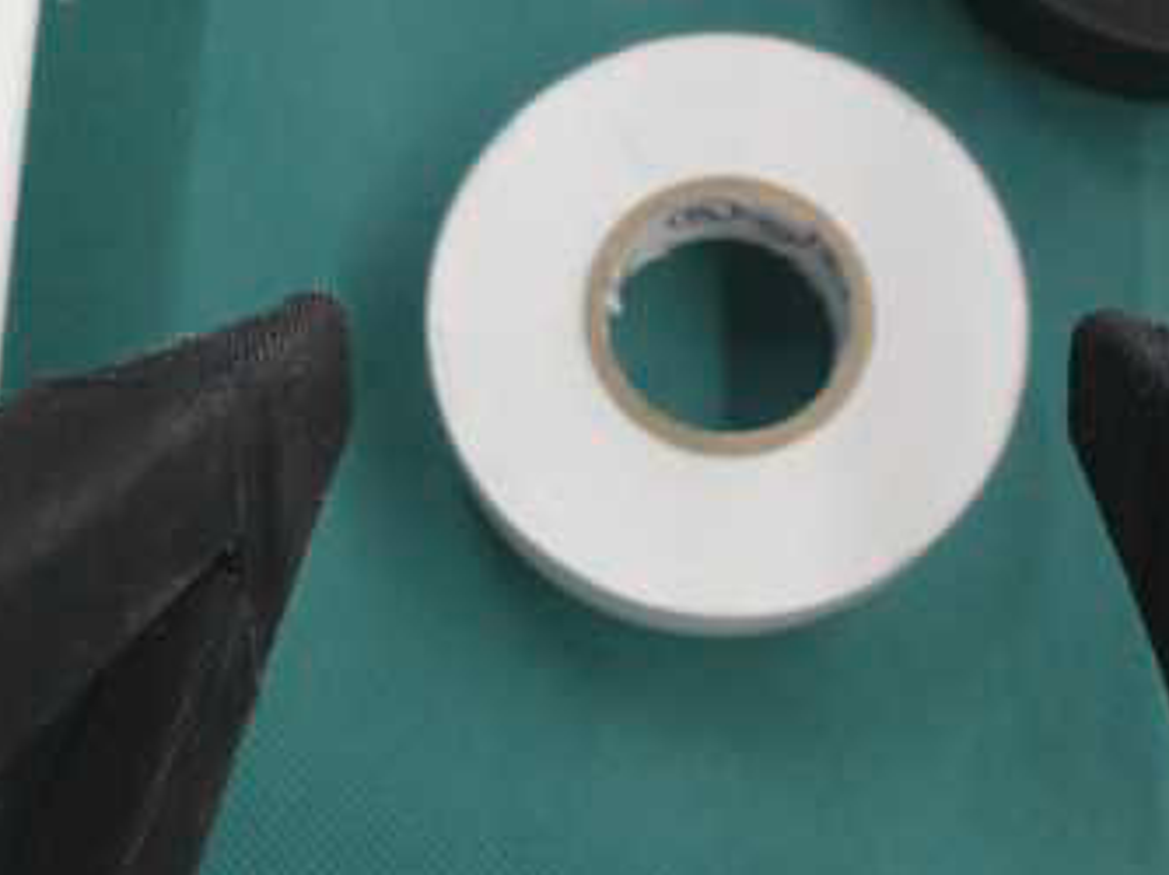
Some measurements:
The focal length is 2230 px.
Before I do anything, I need to know how wide the white roll is. (Unit: centimetres) Digits only. 7.6
Estimate the distance from the camera to the white roll. (Unit: centimetres) Digits only. 28.4
